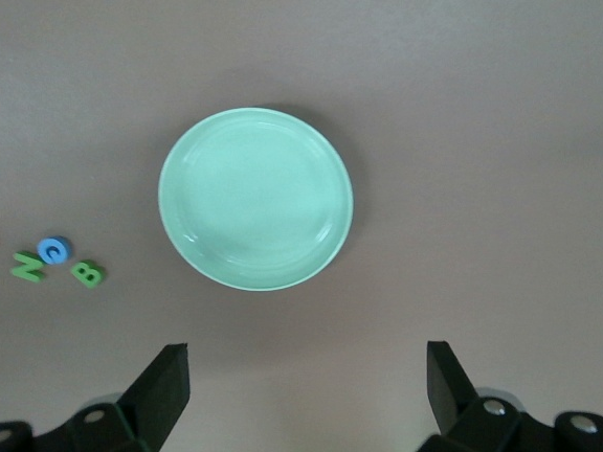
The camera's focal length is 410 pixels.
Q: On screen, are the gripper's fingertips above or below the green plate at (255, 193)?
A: below
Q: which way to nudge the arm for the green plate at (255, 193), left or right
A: left
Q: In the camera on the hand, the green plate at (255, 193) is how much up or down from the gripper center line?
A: 38 mm up
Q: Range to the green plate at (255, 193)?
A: 437 mm
